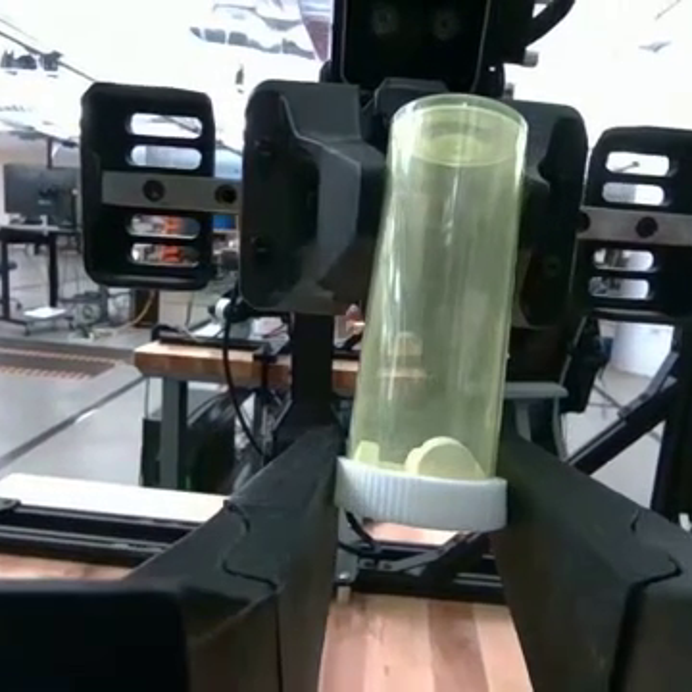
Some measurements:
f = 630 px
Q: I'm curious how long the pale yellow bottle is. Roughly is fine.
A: 0.07m.
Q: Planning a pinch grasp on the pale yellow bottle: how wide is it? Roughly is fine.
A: 0.02m.
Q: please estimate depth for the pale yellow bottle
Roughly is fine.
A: 0.09m.
